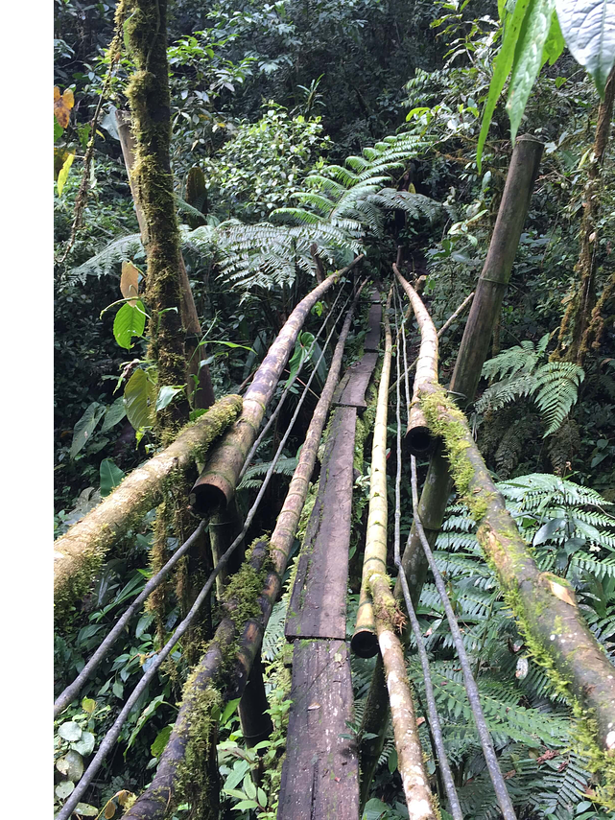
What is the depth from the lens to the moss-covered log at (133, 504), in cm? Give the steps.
Opposite edges: (239, 395), (54, 613)
Real size parallel to the image plane ~ 45.4 cm
Size in pixels = sqrt((239 - 54)**2 + (613 - 395)**2) = 286 px
Focal length ~ 560 px
Depth = focal length * real size / size in pixels = 560 * 45.4 / 286 = 88.9 cm
